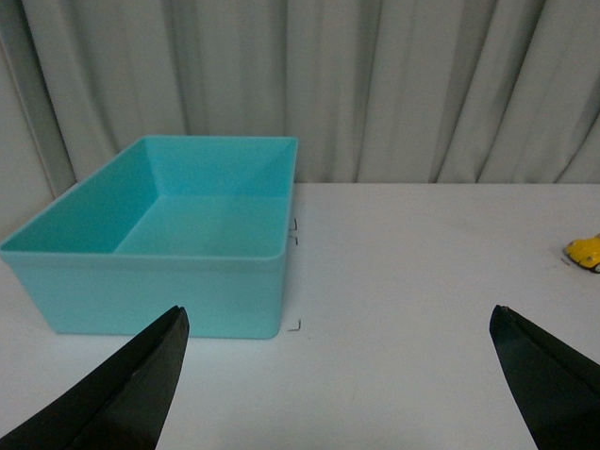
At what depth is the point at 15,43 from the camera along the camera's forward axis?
0.481 meters

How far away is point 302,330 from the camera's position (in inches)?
15.23

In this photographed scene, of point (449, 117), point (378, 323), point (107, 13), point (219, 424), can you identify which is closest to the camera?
point (219, 424)

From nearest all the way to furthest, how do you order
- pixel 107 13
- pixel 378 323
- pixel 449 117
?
pixel 378 323 < pixel 107 13 < pixel 449 117

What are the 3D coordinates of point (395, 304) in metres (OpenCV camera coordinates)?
(0.107, 0.089, 0.421)

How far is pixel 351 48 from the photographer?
503 mm

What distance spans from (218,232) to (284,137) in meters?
0.173

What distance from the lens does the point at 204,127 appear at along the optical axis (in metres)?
0.581

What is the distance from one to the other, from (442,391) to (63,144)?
2.043 feet

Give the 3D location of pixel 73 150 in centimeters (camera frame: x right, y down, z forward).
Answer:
(-35.6, -11.7, 58.7)

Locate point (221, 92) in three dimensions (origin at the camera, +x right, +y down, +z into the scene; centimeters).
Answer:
(-11.4, -19.0, 54.4)

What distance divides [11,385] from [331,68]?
50.4 cm

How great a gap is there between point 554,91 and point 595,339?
351 millimetres

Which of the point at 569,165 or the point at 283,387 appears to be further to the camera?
the point at 569,165

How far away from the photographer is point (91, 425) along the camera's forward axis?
62 millimetres

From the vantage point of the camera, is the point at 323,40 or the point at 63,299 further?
the point at 323,40

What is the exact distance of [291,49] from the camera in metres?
0.501

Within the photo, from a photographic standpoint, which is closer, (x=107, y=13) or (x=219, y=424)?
(x=219, y=424)

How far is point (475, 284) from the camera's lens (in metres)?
0.455

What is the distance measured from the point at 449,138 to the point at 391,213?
0.524 ft

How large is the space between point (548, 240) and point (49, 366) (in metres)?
0.631

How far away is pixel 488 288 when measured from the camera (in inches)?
17.80

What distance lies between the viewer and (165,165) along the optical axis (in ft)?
1.881
